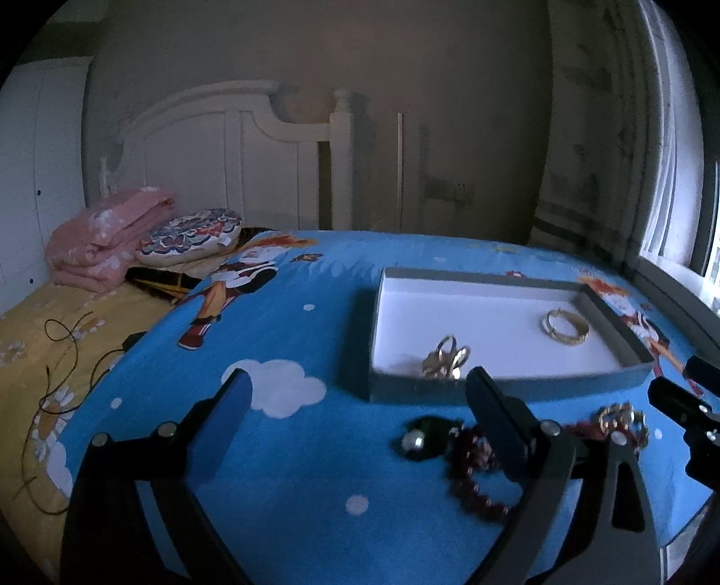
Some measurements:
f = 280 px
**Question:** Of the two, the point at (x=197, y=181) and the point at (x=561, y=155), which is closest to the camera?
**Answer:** the point at (x=561, y=155)

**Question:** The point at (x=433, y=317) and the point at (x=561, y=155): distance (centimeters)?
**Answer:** 73.1 cm

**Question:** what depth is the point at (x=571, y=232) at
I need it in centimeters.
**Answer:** 60.5 cm

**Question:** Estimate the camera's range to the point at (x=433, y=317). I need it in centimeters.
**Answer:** 28.5 cm

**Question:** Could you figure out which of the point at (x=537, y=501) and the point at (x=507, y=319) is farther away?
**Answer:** the point at (x=507, y=319)

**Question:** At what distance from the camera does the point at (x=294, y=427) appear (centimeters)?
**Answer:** 17.2 cm

